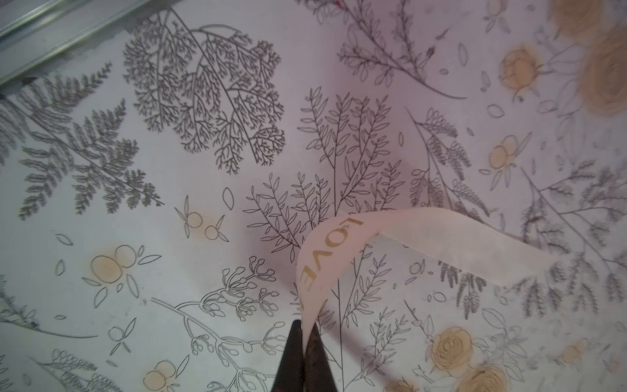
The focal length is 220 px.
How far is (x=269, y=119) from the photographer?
0.312 ft

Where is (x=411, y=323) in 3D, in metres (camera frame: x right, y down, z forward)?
(0.060, 0.062, 0.123)

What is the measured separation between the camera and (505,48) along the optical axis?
103 mm

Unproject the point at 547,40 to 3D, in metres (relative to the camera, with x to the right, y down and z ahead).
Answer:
(0.116, -0.074, 0.105)

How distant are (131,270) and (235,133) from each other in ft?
0.244

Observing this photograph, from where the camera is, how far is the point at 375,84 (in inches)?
3.87

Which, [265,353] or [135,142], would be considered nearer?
[135,142]

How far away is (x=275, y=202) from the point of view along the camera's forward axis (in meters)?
0.101

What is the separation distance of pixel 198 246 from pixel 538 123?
0.583 feet

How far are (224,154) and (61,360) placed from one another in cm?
11.8

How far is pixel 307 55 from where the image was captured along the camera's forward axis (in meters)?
0.093

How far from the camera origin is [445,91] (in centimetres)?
10.3

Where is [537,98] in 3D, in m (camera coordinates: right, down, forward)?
(0.117, -0.050, 0.109)

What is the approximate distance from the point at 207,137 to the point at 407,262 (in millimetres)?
113

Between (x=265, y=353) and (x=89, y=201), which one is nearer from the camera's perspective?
(x=89, y=201)

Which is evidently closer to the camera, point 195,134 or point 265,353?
point 195,134

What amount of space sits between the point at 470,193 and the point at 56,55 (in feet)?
0.617

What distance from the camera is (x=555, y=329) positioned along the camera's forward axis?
0.451ft

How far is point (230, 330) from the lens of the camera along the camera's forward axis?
4.31 inches

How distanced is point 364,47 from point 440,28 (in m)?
0.036

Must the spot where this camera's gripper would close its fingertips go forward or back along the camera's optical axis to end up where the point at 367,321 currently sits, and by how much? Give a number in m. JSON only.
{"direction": "forward", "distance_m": 0.025}

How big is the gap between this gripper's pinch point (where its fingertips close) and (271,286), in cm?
2.5

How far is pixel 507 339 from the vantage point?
0.439 feet

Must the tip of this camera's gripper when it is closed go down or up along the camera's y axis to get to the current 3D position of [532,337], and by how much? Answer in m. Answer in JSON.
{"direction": "down", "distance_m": 0.026}

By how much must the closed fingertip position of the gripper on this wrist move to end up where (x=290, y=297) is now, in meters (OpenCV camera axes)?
(-0.006, -0.007, 0.016)
